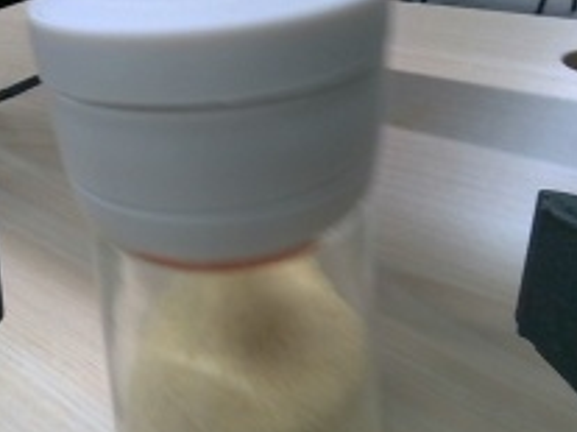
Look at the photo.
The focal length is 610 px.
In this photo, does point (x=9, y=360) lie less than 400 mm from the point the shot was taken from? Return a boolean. True
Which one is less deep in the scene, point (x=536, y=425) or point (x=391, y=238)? Point (x=536, y=425)
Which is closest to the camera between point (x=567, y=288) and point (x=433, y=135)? Point (x=567, y=288)
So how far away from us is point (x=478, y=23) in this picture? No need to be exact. About 566 mm
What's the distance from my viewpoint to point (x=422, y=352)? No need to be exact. About 252 mm
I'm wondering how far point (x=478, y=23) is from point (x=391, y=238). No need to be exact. About 337 mm
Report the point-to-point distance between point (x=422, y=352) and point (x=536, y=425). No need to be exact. About 45 mm
